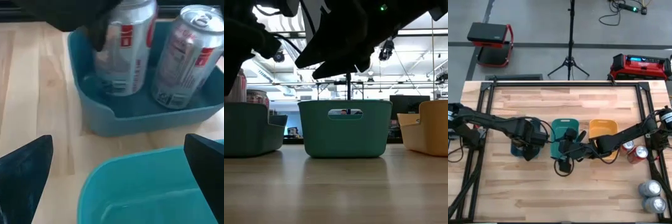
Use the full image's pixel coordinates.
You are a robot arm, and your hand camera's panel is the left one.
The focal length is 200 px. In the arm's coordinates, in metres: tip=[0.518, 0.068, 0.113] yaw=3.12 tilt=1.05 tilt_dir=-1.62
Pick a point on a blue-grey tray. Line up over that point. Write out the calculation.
Blue-grey tray: at (168, 115)
Going straight down, the gripper lands at: (109, 206)
Error right in the picture ≈ 0.064 m
Error up in the picture ≈ 0.086 m
Picture right, in the arm's axes = (cos(yaw), sin(yaw)) = (cos(3.12), sin(3.12)) = (-1.000, 0.022)
Picture up, in the arm's axes = (-sin(yaw), cos(yaw)) = (-0.022, -1.000)
Move = error right × picture right + error up × picture up = 0.064 × (-1.000, 0.022) + 0.086 × (-0.022, -1.000) = (-0.066, -0.085) m
New position = tip + move = (0.518, 0.068) + (-0.066, -0.085) = (0.452, -0.017) m
Length of the move = √((-0.066)² + (-0.085)²) = 0.108 m
Lined up already (within 0.02 m)? 0.108 ≥ 0.02, so no
